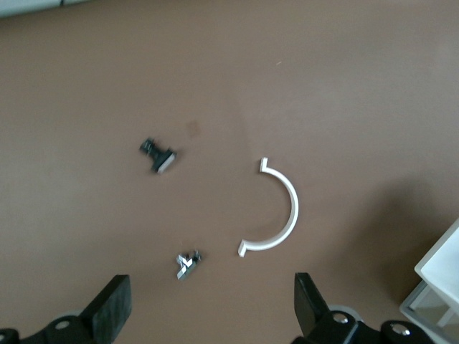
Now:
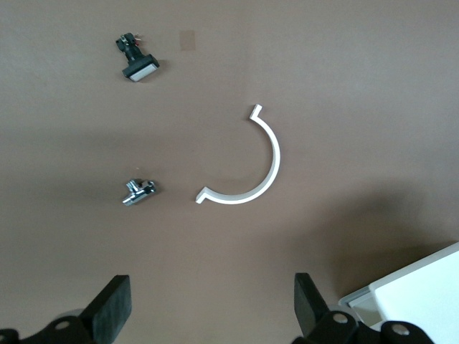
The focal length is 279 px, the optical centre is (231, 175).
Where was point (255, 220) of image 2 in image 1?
[295, 255]
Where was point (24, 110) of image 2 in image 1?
[78, 225]
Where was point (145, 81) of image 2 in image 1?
[170, 169]
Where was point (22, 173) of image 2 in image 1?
[85, 279]
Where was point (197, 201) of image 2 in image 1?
[240, 255]
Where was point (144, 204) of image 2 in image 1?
[196, 273]
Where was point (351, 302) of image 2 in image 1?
[411, 305]
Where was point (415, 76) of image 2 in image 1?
[375, 96]
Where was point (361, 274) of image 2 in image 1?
[408, 274]
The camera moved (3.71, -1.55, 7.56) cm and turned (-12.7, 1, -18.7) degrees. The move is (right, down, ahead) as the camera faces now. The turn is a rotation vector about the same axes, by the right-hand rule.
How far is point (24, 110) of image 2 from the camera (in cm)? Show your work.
Match in image 1: (78, 225)
Lens distortion: small
With the camera's turn undone = (78, 225) rotated by (12.7, -1, 18.7) degrees = (73, 111)
Disparity in x = 73 − 24 = 49 px
Pixels from centre = 73 − 231 = -158 px
Depth = (focal length × move right − pixels from centre × move ahead) / disparity = (279 × 3.71 − (-158) × 7.56) / 49 = (1035.09 − (-1194.48)) / 49 = 2229.57 / 49 = 45.5 cm
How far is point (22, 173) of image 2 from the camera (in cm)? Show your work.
Match in image 1: (85, 279)
Lens distortion: small
With the camera's turn undone = (85, 279) rotated by (12.7, -1, 18.7) degrees = (69, 164)
Disparity in x = 69 − 22 = 47 px
Pixels from centre = 69 − 231 = -162 px
Depth = (focal length × move right − pixels from centre × move ahead) / disparity = (279 × 3.71 − (-162) × 7.56) / 47 = (1035.09 − (-1224.72)) / 47 = 2259.81 / 47 = 48.1 cm
